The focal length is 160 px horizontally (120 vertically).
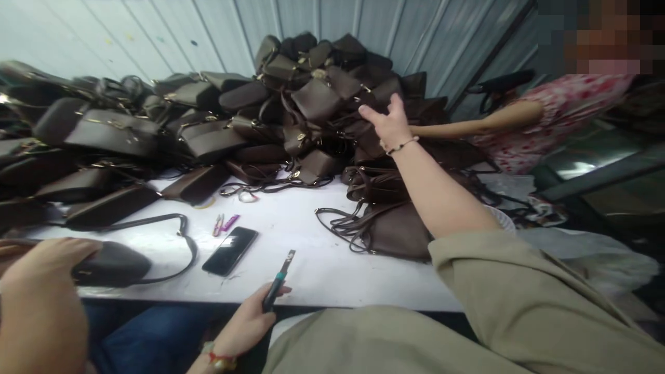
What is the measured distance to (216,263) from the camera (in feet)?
1.470

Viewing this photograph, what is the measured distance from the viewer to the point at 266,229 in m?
0.540

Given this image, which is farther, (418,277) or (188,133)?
(188,133)

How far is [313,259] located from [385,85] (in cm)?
91.2

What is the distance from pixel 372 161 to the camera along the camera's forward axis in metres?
0.572

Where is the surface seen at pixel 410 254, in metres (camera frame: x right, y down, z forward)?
(0.227, 0.237, 0.435)

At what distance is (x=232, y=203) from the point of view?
614 mm

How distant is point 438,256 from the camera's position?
0.805 ft

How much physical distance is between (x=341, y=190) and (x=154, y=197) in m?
0.693

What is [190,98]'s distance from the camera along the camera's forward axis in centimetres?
67.7

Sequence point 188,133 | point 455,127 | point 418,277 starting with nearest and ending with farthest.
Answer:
point 418,277 < point 455,127 < point 188,133

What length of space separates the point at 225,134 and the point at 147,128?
0.256 metres

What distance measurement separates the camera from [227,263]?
1.468 ft

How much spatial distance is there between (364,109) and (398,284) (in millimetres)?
518

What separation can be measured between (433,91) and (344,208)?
142.5 centimetres

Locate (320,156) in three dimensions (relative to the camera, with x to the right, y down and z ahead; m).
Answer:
(-0.015, -0.156, 0.619)

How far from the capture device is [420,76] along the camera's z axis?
0.889 m

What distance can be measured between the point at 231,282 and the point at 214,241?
0.166 m

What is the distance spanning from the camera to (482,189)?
583mm

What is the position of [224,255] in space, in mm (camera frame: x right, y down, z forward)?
(-285, 257, 465)

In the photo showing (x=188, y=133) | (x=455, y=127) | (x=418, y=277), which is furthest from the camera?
(x=188, y=133)
